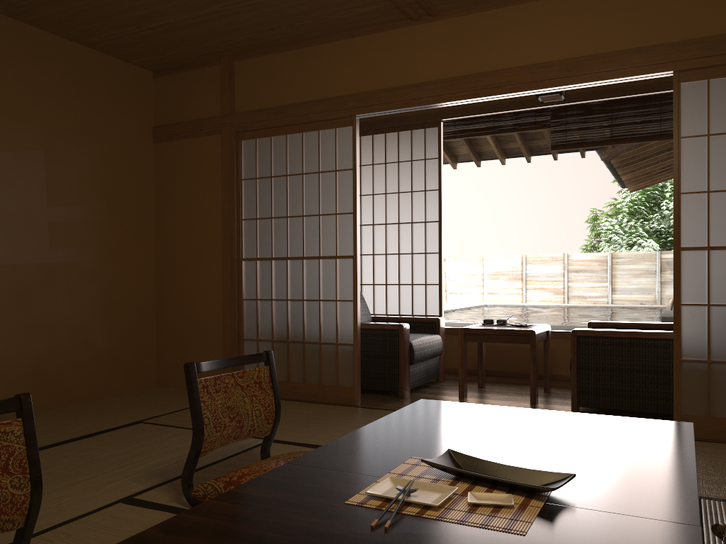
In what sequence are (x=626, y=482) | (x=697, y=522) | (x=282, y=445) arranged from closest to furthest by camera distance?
1. (x=697, y=522)
2. (x=626, y=482)
3. (x=282, y=445)

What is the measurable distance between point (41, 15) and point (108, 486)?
2.97 metres

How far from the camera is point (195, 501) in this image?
2327 mm

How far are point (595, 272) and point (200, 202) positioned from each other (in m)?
8.03

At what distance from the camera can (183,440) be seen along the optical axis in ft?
10.9

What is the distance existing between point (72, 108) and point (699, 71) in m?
3.90

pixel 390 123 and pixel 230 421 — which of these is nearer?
pixel 230 421

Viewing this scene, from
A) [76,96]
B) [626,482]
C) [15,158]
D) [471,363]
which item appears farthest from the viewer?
[471,363]

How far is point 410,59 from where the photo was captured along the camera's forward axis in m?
3.99

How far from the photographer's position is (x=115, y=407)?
4.20 metres

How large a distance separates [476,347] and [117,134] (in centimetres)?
340

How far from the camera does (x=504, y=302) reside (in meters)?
11.6

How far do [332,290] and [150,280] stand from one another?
320 centimetres

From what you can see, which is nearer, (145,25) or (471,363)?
(145,25)

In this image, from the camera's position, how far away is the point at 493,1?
12.3ft

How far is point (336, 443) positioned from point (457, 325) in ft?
14.8

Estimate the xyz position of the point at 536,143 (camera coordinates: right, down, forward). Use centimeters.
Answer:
(187, -152, 679)

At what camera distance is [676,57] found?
3.29m

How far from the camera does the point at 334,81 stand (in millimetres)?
4245

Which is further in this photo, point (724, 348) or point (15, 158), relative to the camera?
point (724, 348)

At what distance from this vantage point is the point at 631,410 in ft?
12.3

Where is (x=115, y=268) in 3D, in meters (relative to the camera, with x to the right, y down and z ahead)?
(-1.83, -0.12, 4.65)

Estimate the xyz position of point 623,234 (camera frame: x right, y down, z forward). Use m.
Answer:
(6.19, -1.18, 14.93)
